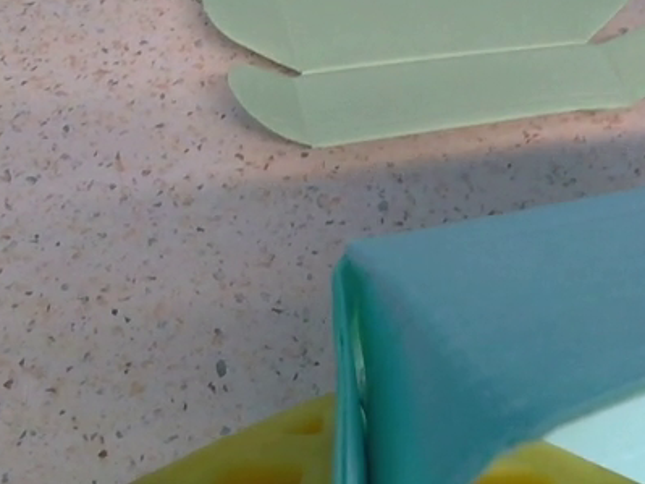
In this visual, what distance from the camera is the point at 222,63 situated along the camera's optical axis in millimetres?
279

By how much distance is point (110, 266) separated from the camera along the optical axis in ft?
0.744

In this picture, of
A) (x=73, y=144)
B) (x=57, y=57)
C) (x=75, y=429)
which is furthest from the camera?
(x=57, y=57)

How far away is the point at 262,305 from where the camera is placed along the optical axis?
0.221 metres

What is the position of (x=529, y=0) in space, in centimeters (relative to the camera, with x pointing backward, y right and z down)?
(-30.1, 10.4, -12.1)

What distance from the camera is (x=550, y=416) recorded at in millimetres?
48

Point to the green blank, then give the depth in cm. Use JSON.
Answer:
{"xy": [409, 0], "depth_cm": 29.9}

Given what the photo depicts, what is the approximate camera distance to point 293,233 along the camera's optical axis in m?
0.236

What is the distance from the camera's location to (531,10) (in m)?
0.297

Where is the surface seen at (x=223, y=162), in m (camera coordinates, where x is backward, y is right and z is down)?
(-0.251, -0.039, -0.031)

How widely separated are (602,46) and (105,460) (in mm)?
266

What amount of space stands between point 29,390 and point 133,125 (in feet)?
0.356

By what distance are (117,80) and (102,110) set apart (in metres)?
0.018

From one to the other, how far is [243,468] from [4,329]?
6.70 inches

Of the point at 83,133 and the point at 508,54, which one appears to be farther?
the point at 508,54

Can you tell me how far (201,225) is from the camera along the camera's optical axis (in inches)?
9.30

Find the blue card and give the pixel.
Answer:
[619, 284]

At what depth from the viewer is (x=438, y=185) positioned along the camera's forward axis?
9.83 inches

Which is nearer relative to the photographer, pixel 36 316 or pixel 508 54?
pixel 36 316
